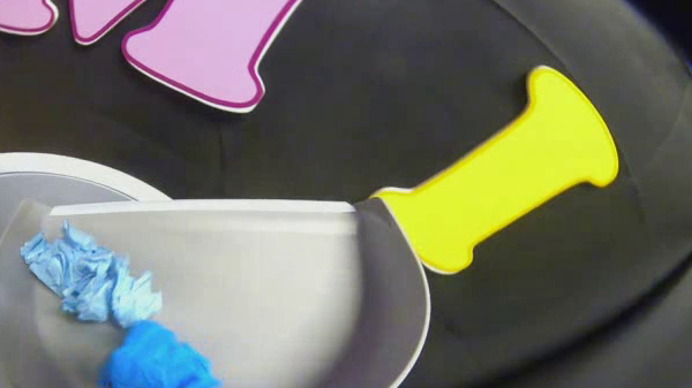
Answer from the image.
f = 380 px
How far away from the viewer does the surface at (140, 47) sit?
Answer:
30.4 centimetres.
What's the camera depth reading for the surface at (203, 286)?
Answer:
16.9 centimetres.
Given the surface at (464, 382) and the surface at (82, 91), return the one farther from the camera.
Answer:
The surface at (464, 382).
Check whether the distance from the camera to the surface at (375, 189) exceeds 100 centimetres. Yes or no?
Answer:
No.
How far does the camera sit from the surface at (276, 139)?
Answer:
37.0 centimetres.
